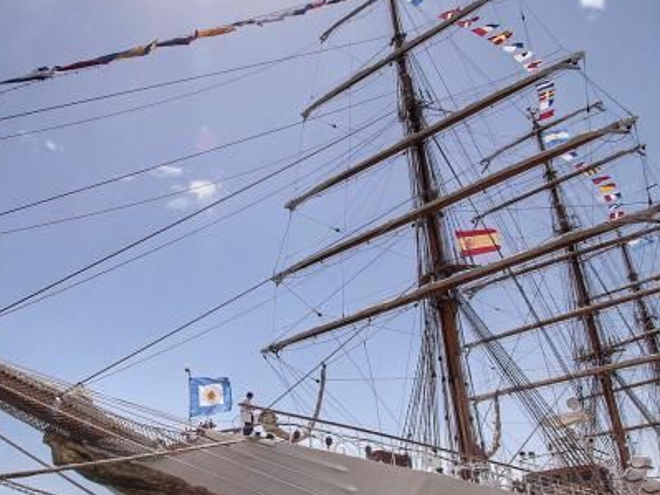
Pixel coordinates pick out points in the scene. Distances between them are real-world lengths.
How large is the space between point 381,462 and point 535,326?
2096 cm

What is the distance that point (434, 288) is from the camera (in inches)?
679

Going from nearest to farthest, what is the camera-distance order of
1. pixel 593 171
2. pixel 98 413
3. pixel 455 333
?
pixel 98 413
pixel 455 333
pixel 593 171

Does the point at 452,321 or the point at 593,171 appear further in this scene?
the point at 593,171

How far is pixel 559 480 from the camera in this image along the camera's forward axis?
17.8 m

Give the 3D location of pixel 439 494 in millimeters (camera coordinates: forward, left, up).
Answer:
(10708, -1776, -4203)

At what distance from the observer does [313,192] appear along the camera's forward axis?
67.5 feet

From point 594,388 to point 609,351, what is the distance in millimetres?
2346

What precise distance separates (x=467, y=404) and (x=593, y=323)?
21.0 metres

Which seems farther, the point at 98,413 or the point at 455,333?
the point at 455,333

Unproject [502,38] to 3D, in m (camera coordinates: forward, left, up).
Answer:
(19.57, -4.72, 5.89)

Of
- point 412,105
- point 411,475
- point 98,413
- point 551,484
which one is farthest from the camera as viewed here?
point 412,105

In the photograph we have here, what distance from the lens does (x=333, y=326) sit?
17.2 meters

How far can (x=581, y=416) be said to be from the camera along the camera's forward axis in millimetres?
22191

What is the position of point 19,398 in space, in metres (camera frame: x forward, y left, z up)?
(7.86, 4.28, -2.08)

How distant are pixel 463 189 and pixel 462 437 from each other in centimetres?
670

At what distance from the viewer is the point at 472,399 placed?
20.1m

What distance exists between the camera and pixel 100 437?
8.44 meters

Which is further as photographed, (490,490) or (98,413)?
(490,490)

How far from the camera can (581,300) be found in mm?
34804

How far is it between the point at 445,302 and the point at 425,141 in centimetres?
536

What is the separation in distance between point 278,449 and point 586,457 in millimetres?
12558

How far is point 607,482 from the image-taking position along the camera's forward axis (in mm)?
19444
